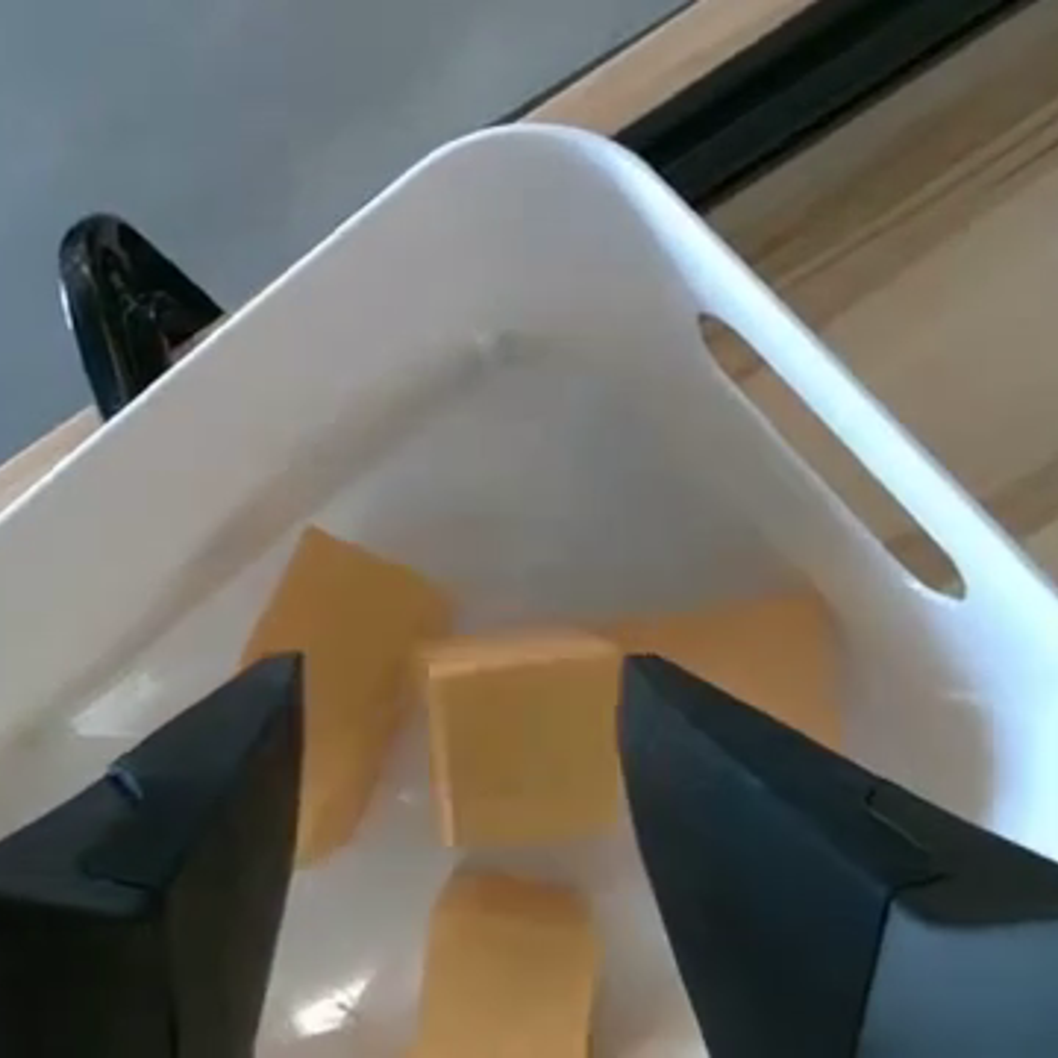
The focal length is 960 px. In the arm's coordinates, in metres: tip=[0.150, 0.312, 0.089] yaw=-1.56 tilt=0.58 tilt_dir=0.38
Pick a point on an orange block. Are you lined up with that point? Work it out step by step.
Orange block: pixel (527, 733)
Going straight down, the gripper lands at: (530, 708)
Offset right in the picture ≈ -0.001 m
Offset up in the picture ≈ -0.004 m
Picture right, in the arm's axes = (cos(yaw), sin(yaw)) = (cos(-1.56), sin(-1.56)) = (0.011, -1.000)
Picture up, in the arm's axes = (-sin(yaw), cos(yaw)) = (1.000, 0.011)
Move = offset right * picture right + offset up * picture up = -0.001 * (0.011, -1.000) + (-0.004) * (1.000, 0.011) = (-0.004, 0.001) m
Goal = tip + move = (0.150, 0.312) + (-0.004, 0.001) = (0.146, 0.313) m
Length of the move = sqrt((-0.004)^2 + 0.001^2) = 0.004 m
Lined up (within 0.02 m)? 0.004 < 0.02, so yes
